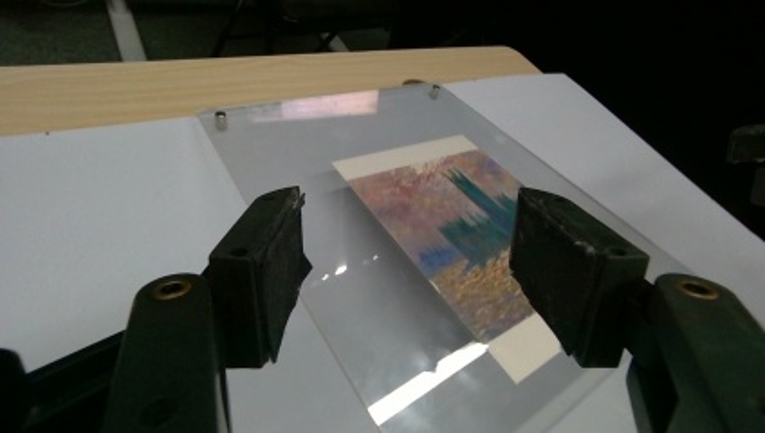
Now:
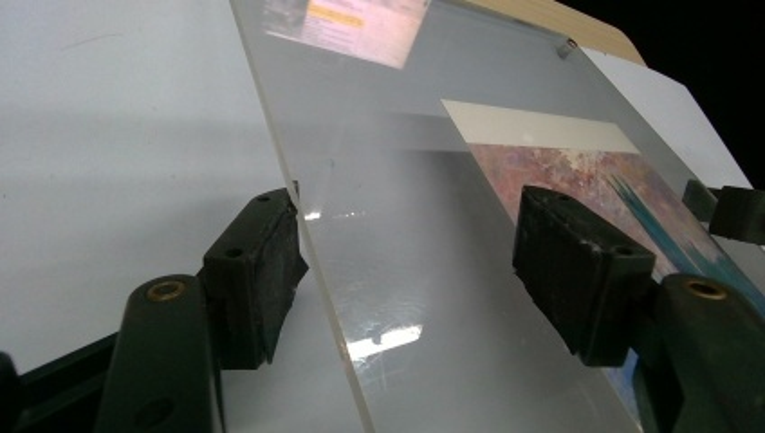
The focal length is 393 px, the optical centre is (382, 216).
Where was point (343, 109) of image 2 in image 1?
[287, 181]
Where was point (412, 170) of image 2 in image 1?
[332, 202]
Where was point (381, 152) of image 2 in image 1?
[312, 197]
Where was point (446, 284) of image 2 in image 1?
[361, 254]
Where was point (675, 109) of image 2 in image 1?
[550, 96]
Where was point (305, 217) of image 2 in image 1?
hidden
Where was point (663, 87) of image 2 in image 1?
[537, 83]
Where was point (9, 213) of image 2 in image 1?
[156, 267]
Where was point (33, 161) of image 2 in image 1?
[157, 246]
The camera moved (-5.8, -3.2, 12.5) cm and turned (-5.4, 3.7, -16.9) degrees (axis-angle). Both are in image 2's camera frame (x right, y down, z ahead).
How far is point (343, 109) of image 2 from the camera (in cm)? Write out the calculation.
Same point in image 1: (287, 181)
Lens distortion: small
With the camera's turn undone = (287, 181) rotated by (5.4, -3.7, 16.9) degrees = (279, 112)
Disparity in x = 279 - 343 = -64 px
Pixels from centre = 279 - 382 = -103 px
Depth = (focal length · move right - pixels from centre · move ahead) / disparity = (393 · (-5.8) - (-103) · 12.5) / (-64) = (-2279.4 - (-1287.5)) / (-64) = -991.9 / (-64) = 15.5 cm
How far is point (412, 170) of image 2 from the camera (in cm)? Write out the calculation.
Same point in image 1: (332, 202)
Lens distortion: small
With the camera's turn undone = (332, 202) rotated by (5.4, -3.7, 16.9) degrees = (318, 147)
Disparity in x = 318 - 412 = -94 px
Pixels from centre = 318 - 382 = -64 px
Depth = (focal length · move right - pixels from centre · move ahead) / disparity = (393 · (-5.8) - (-64) · 12.5) / (-94) = (-2279.4 - (-800)) / (-94) = -1479.4 / (-94) = 15.7 cm
